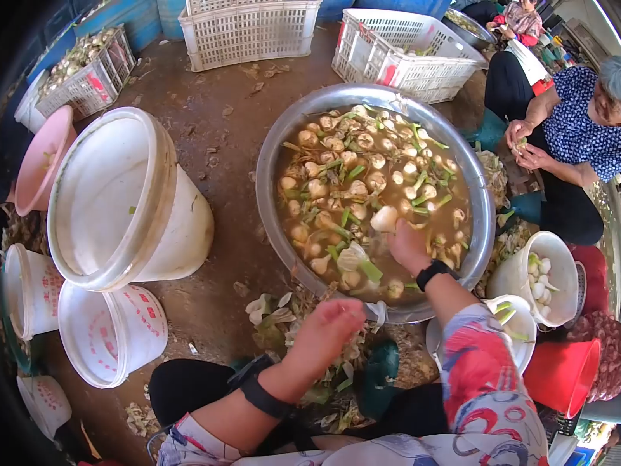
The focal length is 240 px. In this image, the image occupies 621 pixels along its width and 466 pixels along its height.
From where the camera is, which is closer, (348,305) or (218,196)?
(348,305)

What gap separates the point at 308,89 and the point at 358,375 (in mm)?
959

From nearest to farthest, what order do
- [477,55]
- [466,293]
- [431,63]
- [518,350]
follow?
[466,293] → [518,350] → [431,63] → [477,55]

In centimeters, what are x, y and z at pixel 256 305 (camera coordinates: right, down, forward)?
(-14.1, 18.6, 58.9)

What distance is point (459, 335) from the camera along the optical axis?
27.9cm

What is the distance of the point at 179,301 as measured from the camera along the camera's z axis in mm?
584

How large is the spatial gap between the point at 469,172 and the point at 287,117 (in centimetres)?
59.3

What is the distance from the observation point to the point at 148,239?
0.28 metres

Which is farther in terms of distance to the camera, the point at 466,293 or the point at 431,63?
the point at 431,63

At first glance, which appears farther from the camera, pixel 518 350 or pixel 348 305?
pixel 518 350

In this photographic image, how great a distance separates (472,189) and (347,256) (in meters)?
0.49

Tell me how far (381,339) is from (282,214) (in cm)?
43.3

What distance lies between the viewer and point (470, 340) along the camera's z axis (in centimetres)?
25.5

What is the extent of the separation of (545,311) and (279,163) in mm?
852

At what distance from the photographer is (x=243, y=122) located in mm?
712

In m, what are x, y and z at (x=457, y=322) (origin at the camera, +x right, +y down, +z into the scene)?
(0.217, 0.136, 0.292)

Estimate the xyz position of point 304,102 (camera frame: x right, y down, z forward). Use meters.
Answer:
(-0.025, -0.341, 0.562)

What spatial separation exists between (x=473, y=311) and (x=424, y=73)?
2.455ft

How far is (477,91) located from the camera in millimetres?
1000

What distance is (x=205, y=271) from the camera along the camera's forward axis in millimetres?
611

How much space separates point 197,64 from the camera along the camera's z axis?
28.71 inches

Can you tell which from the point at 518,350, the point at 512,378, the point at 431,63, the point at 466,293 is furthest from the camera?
the point at 431,63

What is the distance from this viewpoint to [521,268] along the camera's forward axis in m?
0.43
